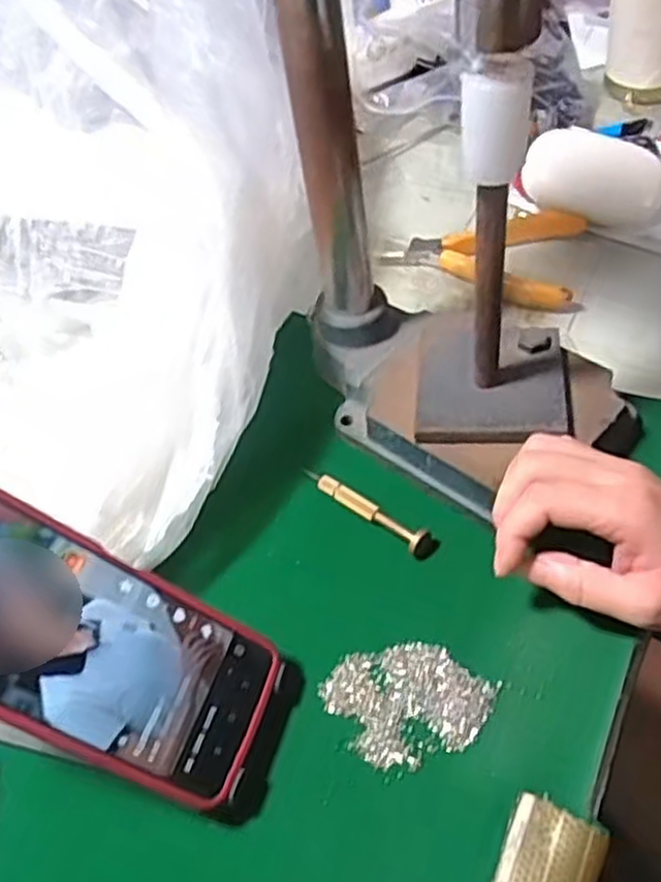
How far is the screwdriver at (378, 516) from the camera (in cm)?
42.2
